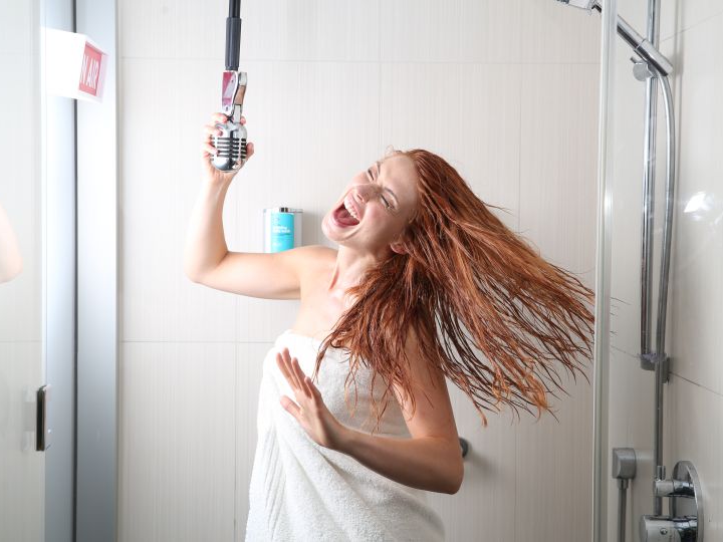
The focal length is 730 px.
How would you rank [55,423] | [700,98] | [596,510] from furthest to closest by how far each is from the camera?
[55,423]
[596,510]
[700,98]

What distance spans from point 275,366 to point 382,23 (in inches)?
33.0

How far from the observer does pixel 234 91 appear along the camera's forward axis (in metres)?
1.30

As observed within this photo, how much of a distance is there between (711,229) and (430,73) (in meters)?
1.05

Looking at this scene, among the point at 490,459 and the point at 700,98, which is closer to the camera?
the point at 700,98

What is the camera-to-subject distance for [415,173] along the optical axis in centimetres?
135

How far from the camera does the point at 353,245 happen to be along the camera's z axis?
1.37 metres

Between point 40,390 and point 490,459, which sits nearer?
point 40,390

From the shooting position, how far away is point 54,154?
5.29 ft

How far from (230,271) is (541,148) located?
2.54 ft

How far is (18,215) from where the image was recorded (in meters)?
1.16

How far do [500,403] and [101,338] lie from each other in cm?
95

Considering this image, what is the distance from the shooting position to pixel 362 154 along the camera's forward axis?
5.59 ft

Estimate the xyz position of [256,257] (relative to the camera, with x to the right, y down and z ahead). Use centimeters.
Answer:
(-22, -3, 156)

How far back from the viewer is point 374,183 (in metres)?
1.35

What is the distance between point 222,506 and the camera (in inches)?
69.8

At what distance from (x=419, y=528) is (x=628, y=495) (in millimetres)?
552

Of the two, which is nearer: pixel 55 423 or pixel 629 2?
pixel 629 2

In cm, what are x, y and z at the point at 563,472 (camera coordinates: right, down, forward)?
(49, 49, 177)

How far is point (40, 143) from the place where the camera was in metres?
1.29

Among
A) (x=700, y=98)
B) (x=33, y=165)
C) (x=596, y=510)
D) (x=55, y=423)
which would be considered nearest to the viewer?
(x=700, y=98)

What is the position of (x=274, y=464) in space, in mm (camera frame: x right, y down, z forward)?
(-162, 360, 1359)

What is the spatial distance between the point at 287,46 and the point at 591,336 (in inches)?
37.6
